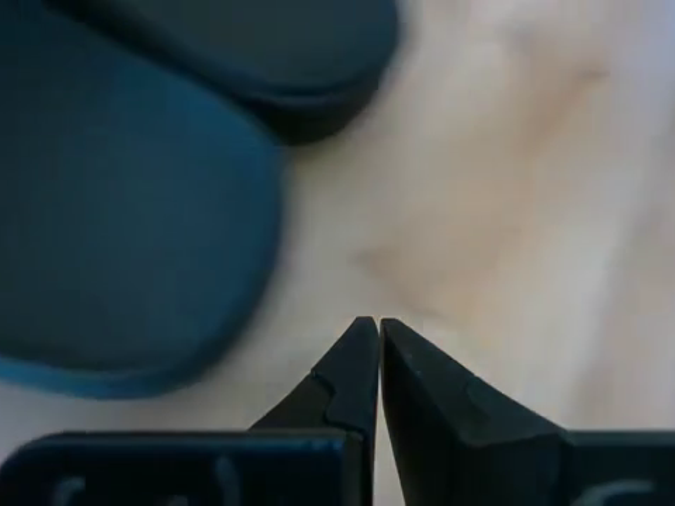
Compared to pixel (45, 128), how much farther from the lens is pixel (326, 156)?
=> 5.3 centimeters
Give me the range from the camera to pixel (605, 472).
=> 3.5 centimeters
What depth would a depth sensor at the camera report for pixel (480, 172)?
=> 18.1 centimeters
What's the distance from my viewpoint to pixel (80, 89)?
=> 11.5 centimeters
